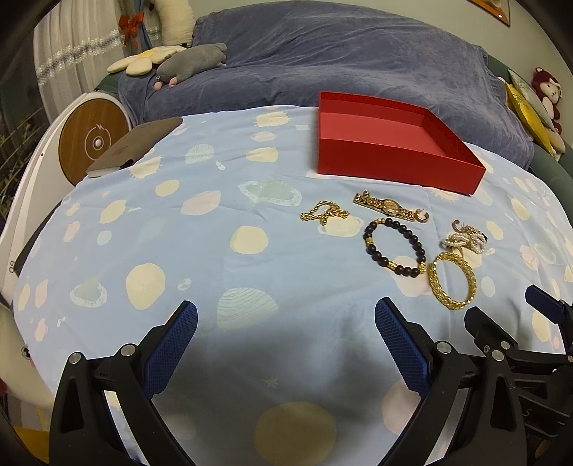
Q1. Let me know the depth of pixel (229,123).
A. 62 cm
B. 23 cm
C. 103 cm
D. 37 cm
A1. D

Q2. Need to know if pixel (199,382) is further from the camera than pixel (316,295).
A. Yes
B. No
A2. B

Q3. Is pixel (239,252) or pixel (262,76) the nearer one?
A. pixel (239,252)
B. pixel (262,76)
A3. A

